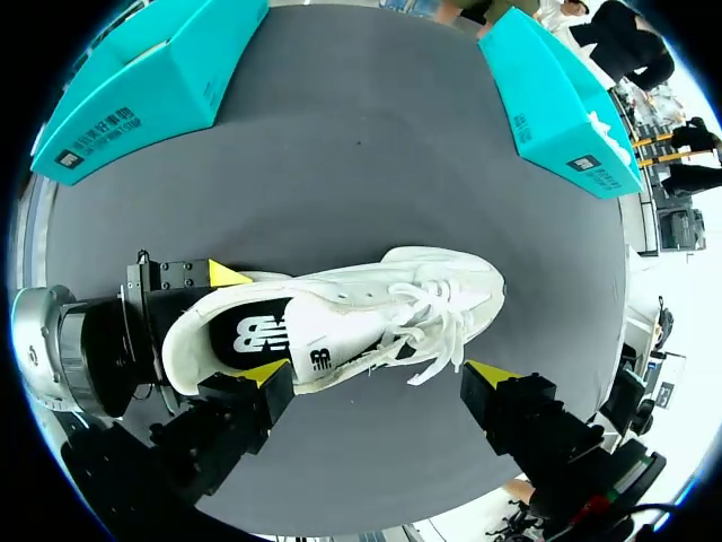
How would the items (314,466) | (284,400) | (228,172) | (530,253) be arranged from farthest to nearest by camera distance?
(530,253)
(314,466)
(228,172)
(284,400)

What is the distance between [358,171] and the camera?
222 millimetres

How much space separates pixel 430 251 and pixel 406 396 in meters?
0.163

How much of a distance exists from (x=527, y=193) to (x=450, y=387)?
0.289 meters

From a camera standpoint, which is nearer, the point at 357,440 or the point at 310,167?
the point at 310,167

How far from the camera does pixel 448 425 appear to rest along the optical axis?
0.262m

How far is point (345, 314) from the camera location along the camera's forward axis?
0.415ft

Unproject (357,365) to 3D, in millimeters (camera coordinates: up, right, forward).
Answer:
(-51, -13, 131)

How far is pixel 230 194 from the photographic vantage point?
190 mm

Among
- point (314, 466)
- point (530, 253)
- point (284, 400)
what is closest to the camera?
point (284, 400)

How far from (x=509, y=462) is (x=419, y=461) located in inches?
9.55

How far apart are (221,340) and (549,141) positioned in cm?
43.4

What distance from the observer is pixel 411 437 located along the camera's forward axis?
249 millimetres

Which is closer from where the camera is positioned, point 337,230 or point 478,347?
point 337,230

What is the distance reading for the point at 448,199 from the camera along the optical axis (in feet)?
0.813

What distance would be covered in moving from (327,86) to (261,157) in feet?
0.394

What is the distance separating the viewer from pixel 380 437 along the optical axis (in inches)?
9.39

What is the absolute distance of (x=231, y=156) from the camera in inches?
7.38

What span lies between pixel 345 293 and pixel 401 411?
188mm

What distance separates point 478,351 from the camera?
26.6cm

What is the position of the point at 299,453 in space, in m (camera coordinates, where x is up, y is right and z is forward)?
(-0.208, -0.094, 0.214)

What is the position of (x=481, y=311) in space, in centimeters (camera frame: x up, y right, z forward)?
(-2.9, 9.1, 19.5)

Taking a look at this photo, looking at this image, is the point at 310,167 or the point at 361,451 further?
the point at 361,451
